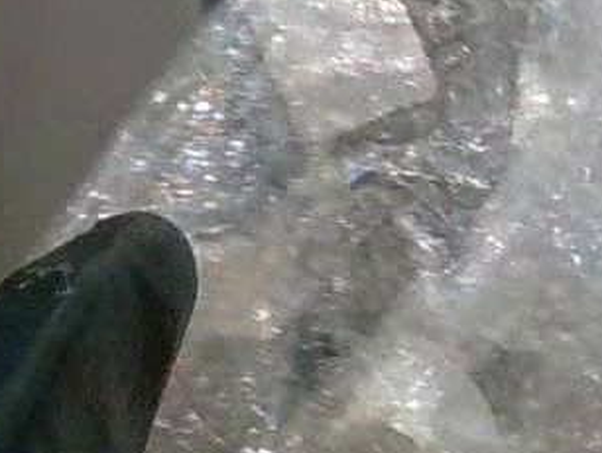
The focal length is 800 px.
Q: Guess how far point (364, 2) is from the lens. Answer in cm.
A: 16.8 cm
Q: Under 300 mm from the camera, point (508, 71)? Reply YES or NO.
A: YES
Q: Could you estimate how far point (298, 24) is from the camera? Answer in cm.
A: 17.0 cm
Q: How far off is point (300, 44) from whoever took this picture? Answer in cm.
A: 17.0 cm
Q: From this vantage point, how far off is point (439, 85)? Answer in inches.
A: 7.0 in
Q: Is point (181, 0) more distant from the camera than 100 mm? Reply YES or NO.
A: YES
